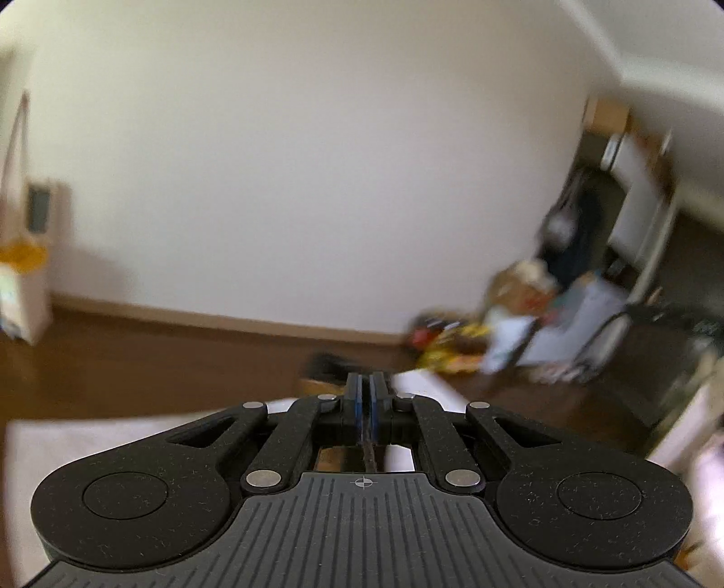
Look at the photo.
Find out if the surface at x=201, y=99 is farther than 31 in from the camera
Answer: yes
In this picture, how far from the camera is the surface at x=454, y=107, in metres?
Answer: roughly 1.498 m
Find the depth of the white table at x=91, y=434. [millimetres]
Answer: roughly 306 mm
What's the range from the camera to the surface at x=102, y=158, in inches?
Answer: roughly 40.2 in
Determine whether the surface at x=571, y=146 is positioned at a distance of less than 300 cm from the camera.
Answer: yes
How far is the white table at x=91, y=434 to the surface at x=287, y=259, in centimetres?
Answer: roughly 134.8 cm
